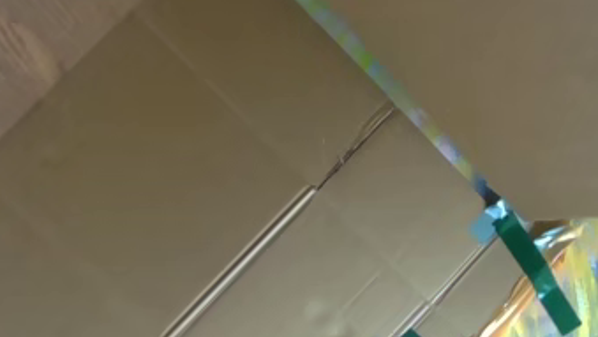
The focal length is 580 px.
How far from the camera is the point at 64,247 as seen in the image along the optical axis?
3.166 feet

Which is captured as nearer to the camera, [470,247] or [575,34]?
[575,34]

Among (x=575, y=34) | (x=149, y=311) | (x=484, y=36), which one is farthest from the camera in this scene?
(x=149, y=311)

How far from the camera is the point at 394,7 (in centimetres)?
84.3

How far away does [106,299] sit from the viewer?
3.173 feet

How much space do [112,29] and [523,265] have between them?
0.850 m

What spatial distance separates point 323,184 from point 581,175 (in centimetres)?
42.1

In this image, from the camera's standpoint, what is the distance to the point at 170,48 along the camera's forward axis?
1011mm

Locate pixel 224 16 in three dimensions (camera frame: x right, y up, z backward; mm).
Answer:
(-127, 259, -1026)

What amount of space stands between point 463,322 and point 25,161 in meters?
0.822

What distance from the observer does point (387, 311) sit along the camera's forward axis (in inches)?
40.38

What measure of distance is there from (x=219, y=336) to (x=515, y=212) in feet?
1.946

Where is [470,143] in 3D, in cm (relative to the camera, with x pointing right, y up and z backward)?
(29.6, 4.1, -99.5)

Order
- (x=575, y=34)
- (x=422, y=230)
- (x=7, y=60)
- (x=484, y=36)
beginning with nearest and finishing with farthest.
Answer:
(x=575, y=34), (x=484, y=36), (x=7, y=60), (x=422, y=230)

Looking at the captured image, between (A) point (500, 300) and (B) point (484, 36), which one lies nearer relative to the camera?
(B) point (484, 36)

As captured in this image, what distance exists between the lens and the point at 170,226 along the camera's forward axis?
3.245 ft

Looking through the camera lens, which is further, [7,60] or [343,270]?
[343,270]

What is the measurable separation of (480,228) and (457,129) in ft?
0.662

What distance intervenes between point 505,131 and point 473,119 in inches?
2.58

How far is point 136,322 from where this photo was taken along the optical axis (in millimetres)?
971

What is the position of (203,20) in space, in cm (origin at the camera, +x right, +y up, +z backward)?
(-16.3, 25.2, -102.1)

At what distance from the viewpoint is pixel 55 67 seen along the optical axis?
93.0 centimetres

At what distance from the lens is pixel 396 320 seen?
1026mm
